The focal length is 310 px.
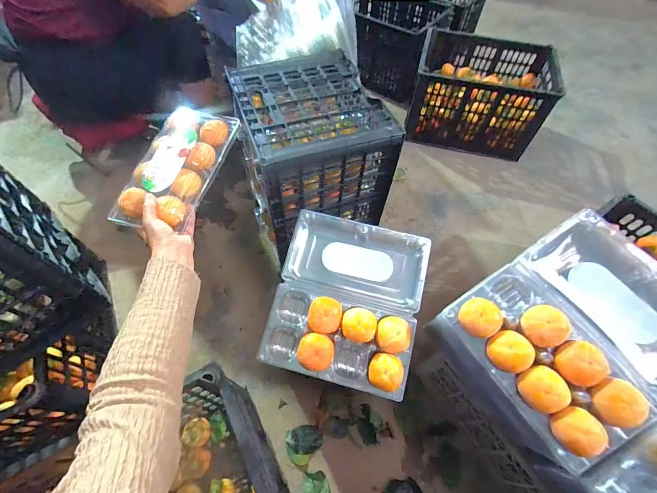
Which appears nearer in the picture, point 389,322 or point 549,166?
point 389,322

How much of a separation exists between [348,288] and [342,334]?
101 mm

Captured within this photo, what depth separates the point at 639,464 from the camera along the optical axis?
1.291 ft

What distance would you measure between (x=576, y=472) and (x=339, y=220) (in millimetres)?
516

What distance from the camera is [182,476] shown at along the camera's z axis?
64.5 centimetres

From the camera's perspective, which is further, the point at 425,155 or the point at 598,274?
the point at 425,155

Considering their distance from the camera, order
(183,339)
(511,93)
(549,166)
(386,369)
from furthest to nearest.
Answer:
1. (549,166)
2. (511,93)
3. (386,369)
4. (183,339)

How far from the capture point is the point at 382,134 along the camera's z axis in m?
0.599

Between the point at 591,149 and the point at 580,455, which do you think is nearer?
the point at 580,455

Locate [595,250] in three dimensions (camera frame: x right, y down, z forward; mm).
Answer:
(422, 7, 484)

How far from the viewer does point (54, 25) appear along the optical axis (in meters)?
0.903

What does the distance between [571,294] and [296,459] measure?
661 millimetres

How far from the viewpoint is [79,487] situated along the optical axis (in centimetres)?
22.2

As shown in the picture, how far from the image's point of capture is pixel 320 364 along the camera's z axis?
515 mm

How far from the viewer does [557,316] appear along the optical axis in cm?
43.3

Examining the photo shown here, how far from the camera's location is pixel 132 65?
1048 mm

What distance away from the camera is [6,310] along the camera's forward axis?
482 millimetres

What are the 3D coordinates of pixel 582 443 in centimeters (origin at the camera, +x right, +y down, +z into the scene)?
(33.0, 25.6, 39.8)

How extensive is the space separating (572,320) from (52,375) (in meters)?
0.922

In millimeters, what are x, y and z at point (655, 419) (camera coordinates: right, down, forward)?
(420, 222, 394)

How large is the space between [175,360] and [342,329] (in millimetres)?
267

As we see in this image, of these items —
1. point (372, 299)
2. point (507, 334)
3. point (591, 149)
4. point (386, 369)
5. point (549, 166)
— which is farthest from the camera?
point (591, 149)

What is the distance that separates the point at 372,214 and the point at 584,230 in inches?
17.22
